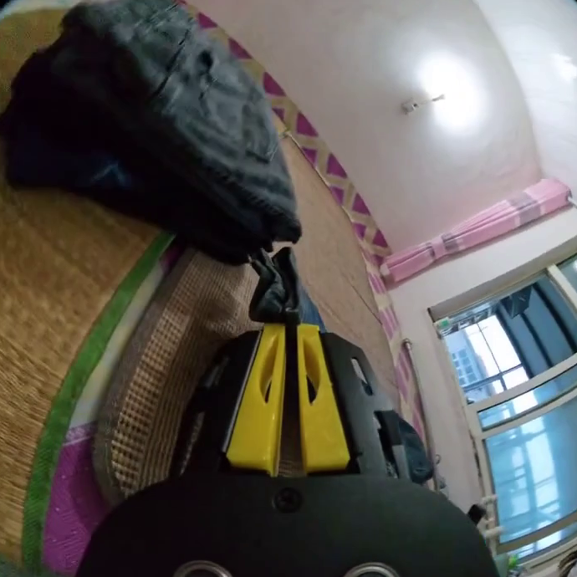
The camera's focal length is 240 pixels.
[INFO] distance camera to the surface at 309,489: 4 cm
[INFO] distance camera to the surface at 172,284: 25 cm
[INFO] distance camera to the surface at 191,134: 18 cm
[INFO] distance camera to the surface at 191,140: 18 cm
